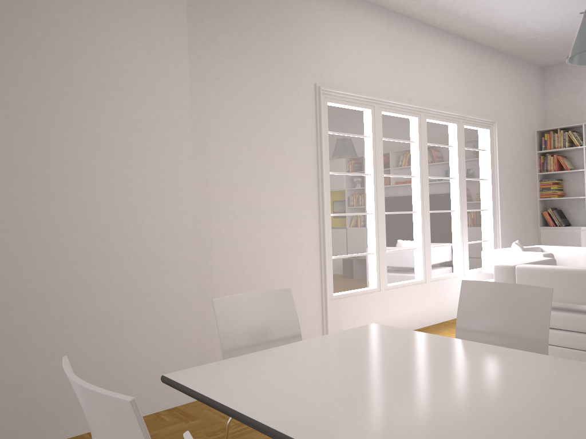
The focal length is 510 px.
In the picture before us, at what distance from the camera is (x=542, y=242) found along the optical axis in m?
7.61

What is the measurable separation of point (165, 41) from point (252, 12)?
1034 mm

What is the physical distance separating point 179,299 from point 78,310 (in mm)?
686

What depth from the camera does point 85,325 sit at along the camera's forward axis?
3.14 m

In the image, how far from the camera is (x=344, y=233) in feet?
16.4

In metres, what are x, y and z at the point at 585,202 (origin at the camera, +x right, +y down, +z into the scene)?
(4.13, -0.09, 7.16)

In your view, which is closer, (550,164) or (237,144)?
(237,144)

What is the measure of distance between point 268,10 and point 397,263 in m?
2.91

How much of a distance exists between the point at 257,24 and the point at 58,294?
8.78ft

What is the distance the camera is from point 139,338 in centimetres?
337

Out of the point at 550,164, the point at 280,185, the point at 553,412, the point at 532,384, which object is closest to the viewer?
the point at 553,412

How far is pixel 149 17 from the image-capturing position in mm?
3482

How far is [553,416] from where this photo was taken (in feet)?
4.62

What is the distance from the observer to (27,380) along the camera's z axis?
2922 mm

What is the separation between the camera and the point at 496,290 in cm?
261

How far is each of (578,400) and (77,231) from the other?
9.02 ft

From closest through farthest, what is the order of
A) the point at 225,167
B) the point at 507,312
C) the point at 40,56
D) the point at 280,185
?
the point at 507,312
the point at 40,56
the point at 225,167
the point at 280,185

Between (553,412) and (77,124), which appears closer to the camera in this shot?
(553,412)

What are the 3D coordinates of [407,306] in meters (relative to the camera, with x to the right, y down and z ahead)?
(1.24, 1.07, 5.52)

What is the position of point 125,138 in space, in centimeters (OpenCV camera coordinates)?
(-111, -46, 334)

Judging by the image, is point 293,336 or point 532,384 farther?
point 293,336

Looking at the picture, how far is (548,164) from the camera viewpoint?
299 inches

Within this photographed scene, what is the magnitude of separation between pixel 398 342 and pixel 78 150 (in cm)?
223
